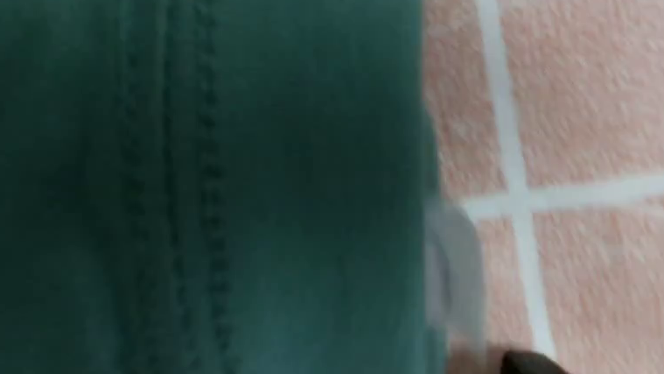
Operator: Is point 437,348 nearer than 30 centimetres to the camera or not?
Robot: Yes.
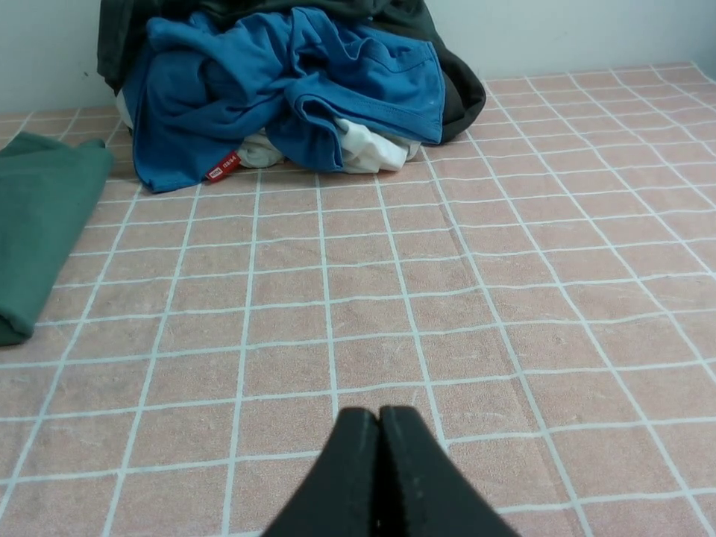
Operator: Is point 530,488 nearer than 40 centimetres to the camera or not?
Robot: Yes.
